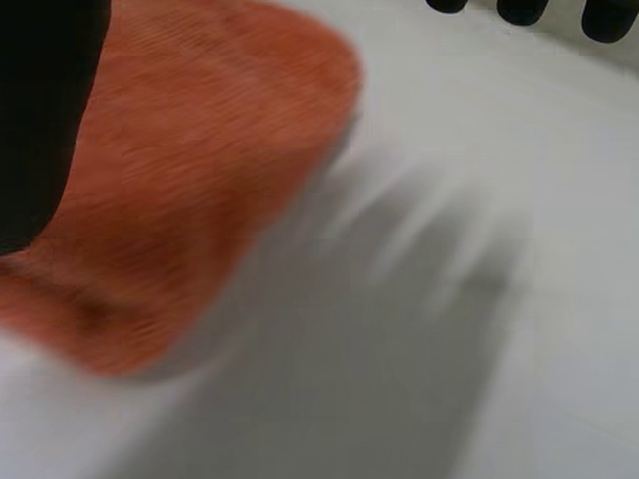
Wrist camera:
Measured in 3D, the distance from point x=612, y=373 to point x=348, y=110 is 177 mm.
The distance from the camera to point x=431, y=426 is 160 mm.
Of point x=348, y=110 and point x=195, y=453, the more distant from the viewpoint is point x=348, y=110.
Looking through the camera, point x=612, y=373 is about 198 mm away.
Point x=299, y=329 is at a depth of 177 mm.
Point x=219, y=426 sits 145 mm from the camera.
Looking through the camera, point x=595, y=329 is about 215 mm away.
The direct distance between point x=299, y=329 and point x=431, y=426 works out to 48 mm.
